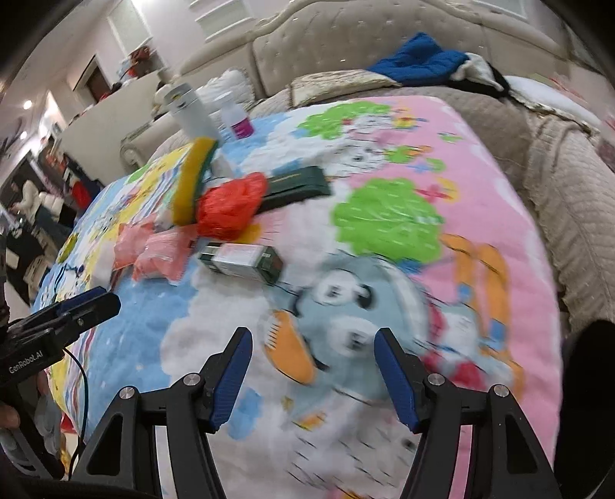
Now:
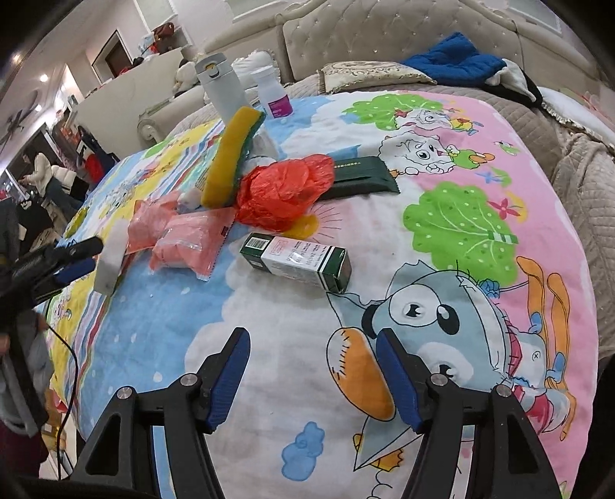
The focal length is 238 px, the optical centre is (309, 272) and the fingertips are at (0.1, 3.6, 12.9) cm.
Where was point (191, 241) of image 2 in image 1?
[163, 254]
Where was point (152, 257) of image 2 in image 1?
[134, 271]
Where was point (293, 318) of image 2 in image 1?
[238, 307]
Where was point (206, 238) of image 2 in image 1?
[175, 251]
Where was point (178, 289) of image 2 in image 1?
[155, 294]
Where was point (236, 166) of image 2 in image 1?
[194, 189]
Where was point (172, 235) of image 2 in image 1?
[149, 250]
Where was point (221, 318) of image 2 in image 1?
[188, 313]
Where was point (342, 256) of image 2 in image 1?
[270, 253]
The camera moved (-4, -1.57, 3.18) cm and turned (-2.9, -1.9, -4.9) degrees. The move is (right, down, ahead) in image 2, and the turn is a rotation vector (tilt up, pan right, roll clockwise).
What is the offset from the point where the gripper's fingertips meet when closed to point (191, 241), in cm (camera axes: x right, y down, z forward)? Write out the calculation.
Same point in image 1: (163, 254)
Lens distortion: too large to triangulate
Depth ≈ 18.4 cm
Right of the camera ≈ -10.1 cm
Down from the camera ≈ -2.7 cm
From the fingertips = (right, down, depth) − fingertips = (-10.1, -2.7, 18.4) − (0.1, 3.6, 12.9) = (-10.2, -6.3, 5.5) cm
Between the fingers? no
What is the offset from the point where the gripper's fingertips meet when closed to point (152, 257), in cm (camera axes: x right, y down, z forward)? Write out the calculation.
Same point in image 1: (134, 271)
Lens distortion: too large to triangulate
Depth ≈ 19.2 cm
Right of the camera ≈ -15.1 cm
Down from the camera ≈ -1.5 cm
From the fingertips = (right, down, depth) − fingertips = (-15.1, -1.5, 19.2) − (0.1, 3.6, 12.9) = (-15.2, -5.1, 6.3) cm
Between the fingers? no
